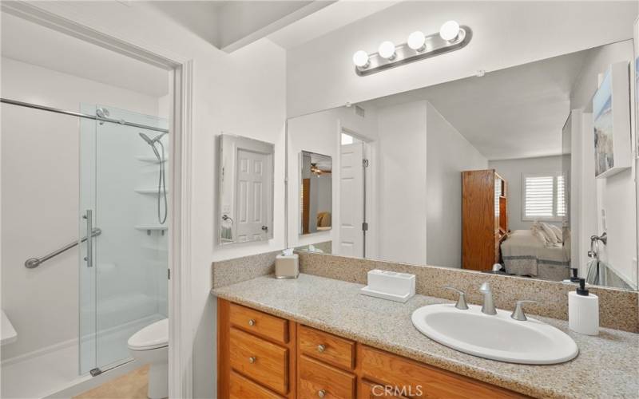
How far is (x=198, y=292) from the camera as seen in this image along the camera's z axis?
5.16 ft

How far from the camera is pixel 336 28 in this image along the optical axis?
5.96 feet

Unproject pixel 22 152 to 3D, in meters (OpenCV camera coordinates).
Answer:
(-2.33, -0.37, 2.32)

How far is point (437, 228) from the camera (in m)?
1.50

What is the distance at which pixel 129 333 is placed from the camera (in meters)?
2.55

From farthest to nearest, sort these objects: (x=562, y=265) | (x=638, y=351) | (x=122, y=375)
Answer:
(x=122, y=375)
(x=562, y=265)
(x=638, y=351)

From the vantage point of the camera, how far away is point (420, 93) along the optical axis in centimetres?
154

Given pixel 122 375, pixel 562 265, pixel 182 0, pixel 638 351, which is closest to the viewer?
pixel 638 351

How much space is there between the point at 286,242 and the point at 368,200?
0.69m

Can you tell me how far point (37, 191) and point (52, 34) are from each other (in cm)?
125

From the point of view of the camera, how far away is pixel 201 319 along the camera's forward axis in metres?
1.60

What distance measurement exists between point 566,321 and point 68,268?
3.41m

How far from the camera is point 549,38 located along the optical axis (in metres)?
1.20

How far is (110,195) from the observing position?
8.23ft

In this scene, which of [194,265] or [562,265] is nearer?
[562,265]

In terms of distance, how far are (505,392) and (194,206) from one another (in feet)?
4.82

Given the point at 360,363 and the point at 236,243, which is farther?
the point at 236,243

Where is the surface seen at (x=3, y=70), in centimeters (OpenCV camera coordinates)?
(-235, -96, 220)

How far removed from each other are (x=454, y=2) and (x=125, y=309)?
10.7 ft

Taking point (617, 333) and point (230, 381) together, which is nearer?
point (617, 333)

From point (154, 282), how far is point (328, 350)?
2.34 metres

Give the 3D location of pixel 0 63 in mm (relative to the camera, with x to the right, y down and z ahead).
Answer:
(-2364, -1009, 2184)

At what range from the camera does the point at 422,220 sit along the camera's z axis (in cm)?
153
